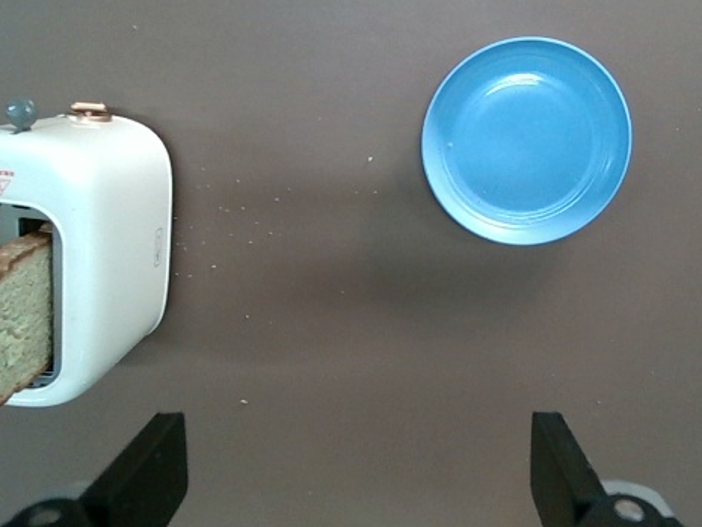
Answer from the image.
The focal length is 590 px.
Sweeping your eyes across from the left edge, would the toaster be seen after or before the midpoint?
before
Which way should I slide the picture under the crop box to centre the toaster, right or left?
right
